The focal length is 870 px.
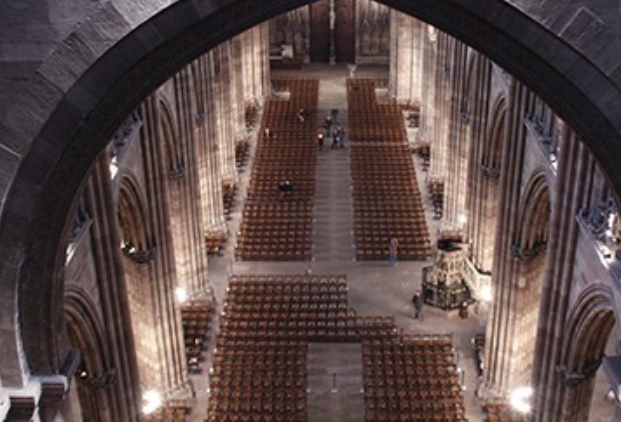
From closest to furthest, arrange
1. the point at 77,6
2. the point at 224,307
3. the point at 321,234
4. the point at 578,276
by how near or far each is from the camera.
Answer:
the point at 77,6
the point at 578,276
the point at 224,307
the point at 321,234

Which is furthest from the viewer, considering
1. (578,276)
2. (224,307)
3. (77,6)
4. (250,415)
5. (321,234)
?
(321,234)

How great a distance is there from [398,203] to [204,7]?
28.2 meters

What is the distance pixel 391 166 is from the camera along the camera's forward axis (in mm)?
43043

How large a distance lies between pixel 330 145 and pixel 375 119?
13.4ft

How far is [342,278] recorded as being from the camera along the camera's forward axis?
32.4m

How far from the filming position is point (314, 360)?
27.5 metres

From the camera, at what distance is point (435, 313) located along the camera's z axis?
3047 centimetres

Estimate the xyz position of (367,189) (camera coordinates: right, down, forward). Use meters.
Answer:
(2.63, -1.00, 40.33)

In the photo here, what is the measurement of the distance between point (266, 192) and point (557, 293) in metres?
22.9

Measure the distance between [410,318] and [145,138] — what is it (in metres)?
11.8

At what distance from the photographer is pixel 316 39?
64.6 metres

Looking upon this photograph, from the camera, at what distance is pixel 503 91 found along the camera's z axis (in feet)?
89.0

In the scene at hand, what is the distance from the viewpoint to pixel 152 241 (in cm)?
2467

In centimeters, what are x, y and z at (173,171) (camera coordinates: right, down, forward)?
(-448, -128, 2897)

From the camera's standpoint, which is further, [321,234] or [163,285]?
[321,234]

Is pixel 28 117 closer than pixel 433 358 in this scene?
Yes

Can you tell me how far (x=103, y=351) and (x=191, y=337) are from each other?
1010cm

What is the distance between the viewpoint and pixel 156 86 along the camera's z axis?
11903 millimetres

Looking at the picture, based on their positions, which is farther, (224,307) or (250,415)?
(224,307)

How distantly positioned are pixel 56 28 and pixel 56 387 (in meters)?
4.99

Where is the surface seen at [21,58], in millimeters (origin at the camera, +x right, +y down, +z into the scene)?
(-3581, -1890, 11130)

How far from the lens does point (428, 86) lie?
4518cm
